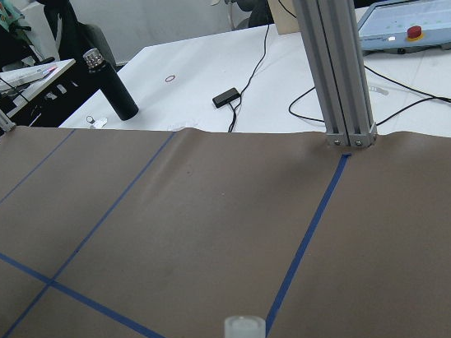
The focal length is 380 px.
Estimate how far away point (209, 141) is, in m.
0.758
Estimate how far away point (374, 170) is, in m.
0.531
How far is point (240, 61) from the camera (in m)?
1.216
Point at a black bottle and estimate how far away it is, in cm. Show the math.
Pixel: (101, 70)
Edges: (101, 90), (118, 78)
Apparent size = √((118 − 101)² + (90 − 78)²) = 21 px
Actual size ≈ 6.6 cm
Distance = focal length × actual size ÷ apparent size = 380 × 6.6 ÷ 21 = 119.4 cm
